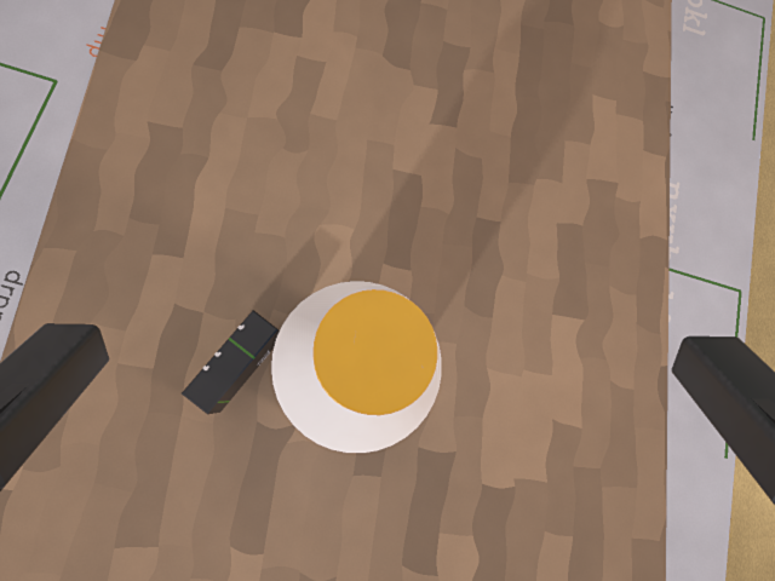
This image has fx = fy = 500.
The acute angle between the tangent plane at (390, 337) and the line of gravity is 90 deg.
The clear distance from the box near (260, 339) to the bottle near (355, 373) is 0.4 in.
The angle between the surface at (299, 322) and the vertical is 26 deg.
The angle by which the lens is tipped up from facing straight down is 15 deg.
